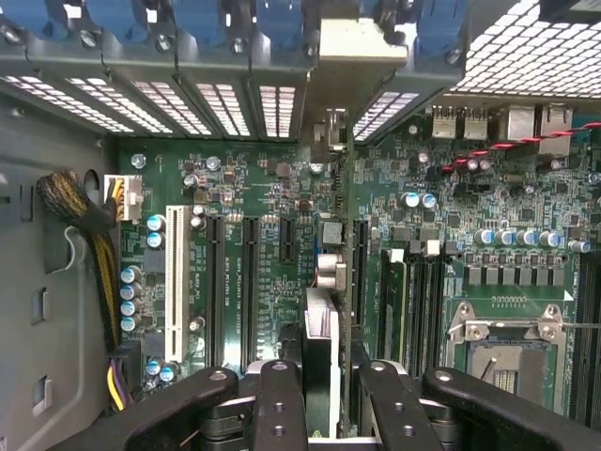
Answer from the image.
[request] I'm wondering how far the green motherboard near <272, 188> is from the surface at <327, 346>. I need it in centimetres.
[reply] 11.5 cm.
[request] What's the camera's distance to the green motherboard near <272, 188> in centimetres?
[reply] 21.4 cm.
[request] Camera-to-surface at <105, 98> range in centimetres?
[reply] 13.4 cm.
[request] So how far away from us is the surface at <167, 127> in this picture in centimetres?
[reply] 18.3 cm.
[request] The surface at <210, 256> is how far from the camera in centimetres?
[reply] 21.2 cm.
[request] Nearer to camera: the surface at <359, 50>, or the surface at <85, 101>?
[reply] The surface at <359, 50>.
